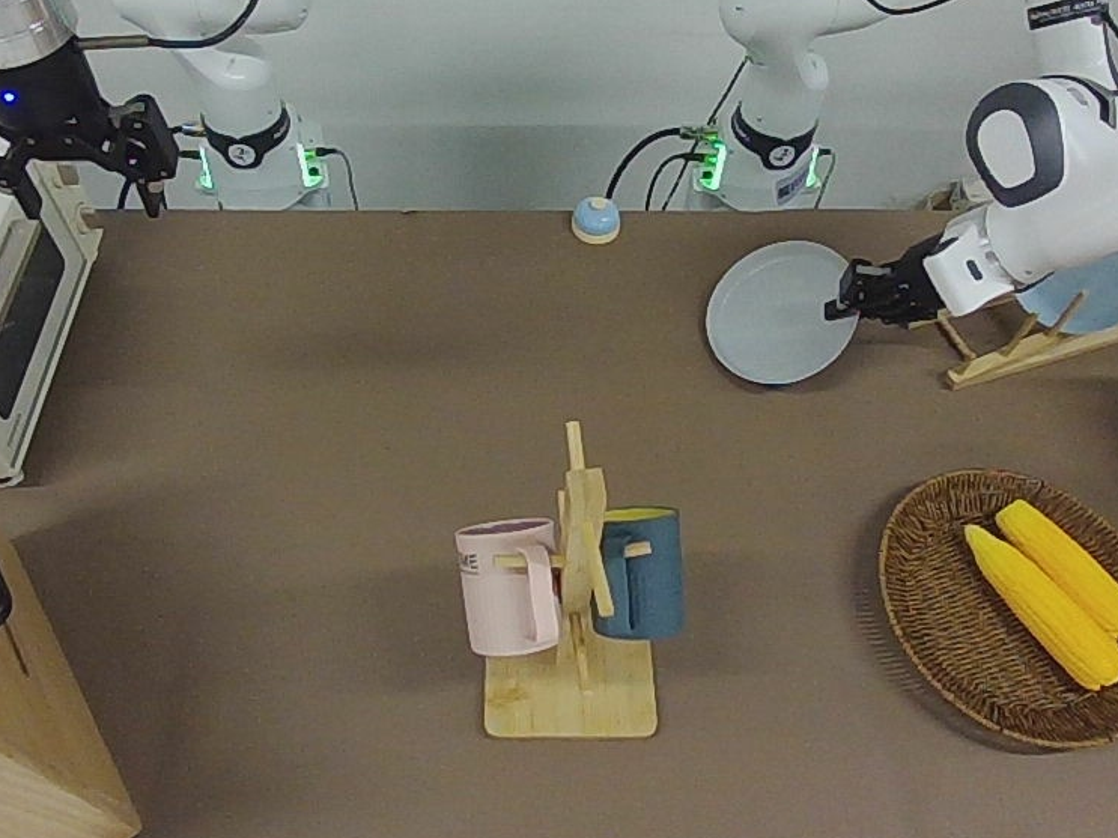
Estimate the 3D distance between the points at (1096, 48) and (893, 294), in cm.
29.1
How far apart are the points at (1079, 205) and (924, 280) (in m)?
0.167
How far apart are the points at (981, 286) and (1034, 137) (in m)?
0.144
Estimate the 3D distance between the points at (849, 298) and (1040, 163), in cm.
25.1
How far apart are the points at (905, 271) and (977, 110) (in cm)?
17.4
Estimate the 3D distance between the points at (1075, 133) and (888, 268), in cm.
22.3
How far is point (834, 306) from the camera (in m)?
1.065
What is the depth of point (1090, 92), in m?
0.847
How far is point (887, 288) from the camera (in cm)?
99.0
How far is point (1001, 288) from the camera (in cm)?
88.9
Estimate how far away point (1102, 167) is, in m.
0.792
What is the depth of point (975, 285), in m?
0.880
